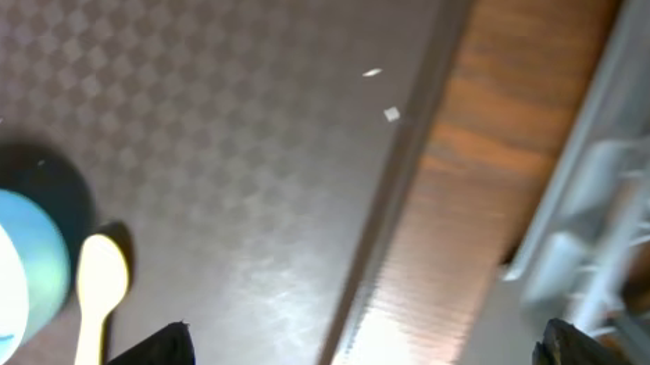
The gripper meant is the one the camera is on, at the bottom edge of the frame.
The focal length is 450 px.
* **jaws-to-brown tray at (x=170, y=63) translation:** Left: 11.3 centimetres, then up: 3.2 centimetres, then forward: 20.3 centimetres
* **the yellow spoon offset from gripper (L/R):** Left: 16.8 centimetres
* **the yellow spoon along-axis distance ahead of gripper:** 17.0 centimetres
